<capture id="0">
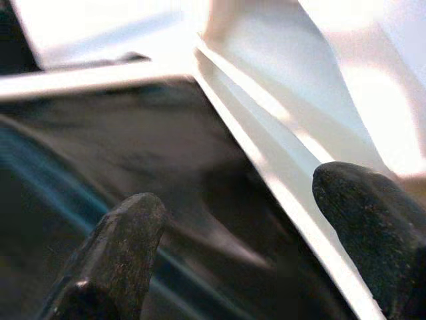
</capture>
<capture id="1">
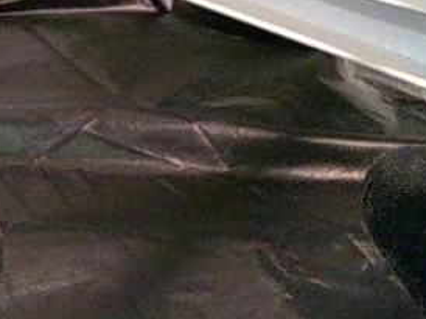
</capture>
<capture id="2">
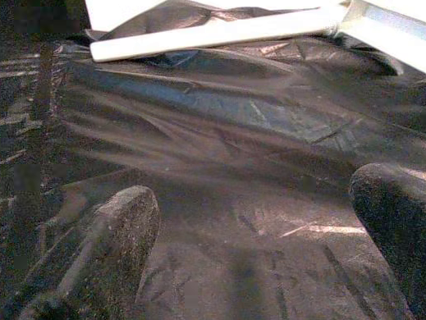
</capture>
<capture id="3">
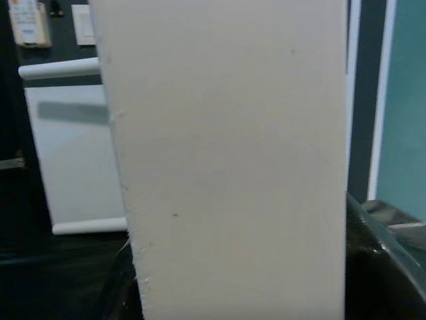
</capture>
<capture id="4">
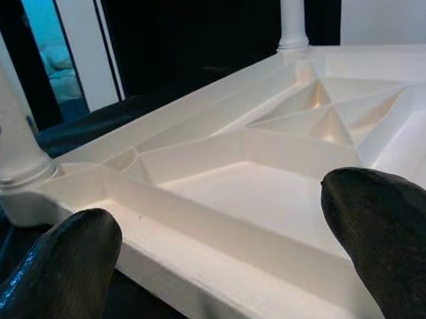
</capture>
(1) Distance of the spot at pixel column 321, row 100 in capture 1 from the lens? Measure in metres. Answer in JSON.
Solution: {"estimate_m": 0.44}
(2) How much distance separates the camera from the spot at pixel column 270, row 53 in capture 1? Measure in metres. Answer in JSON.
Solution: {"estimate_m": 0.47}
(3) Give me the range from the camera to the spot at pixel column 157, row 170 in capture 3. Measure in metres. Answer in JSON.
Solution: {"estimate_m": 0.06}
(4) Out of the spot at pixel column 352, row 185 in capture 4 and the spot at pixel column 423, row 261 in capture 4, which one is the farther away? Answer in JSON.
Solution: {"estimate": "spot at pixel column 352, row 185 in capture 4"}
